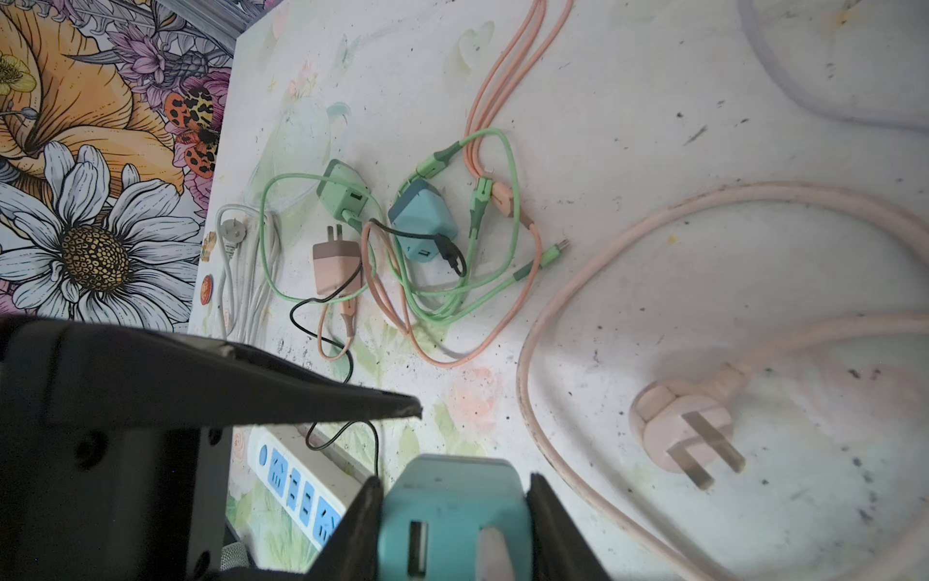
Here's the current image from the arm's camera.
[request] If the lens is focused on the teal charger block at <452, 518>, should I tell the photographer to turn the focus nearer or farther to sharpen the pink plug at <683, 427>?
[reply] farther
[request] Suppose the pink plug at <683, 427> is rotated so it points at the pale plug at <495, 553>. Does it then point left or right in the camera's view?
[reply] left
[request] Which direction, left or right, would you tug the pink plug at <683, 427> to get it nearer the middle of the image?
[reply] left
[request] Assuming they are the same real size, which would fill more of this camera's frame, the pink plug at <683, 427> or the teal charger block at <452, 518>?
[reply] the teal charger block
